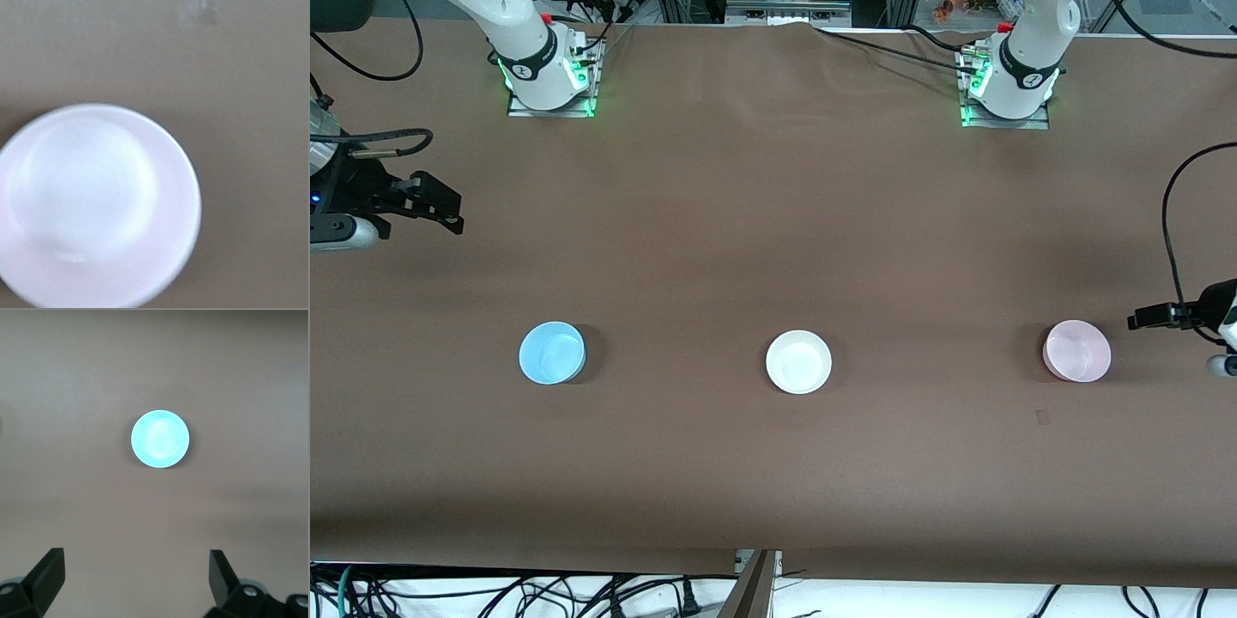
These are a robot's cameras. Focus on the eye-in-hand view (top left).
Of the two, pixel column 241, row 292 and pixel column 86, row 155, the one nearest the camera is pixel column 86, row 155.
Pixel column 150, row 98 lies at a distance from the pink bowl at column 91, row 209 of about 3 in.
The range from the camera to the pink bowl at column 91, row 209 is 13 in.
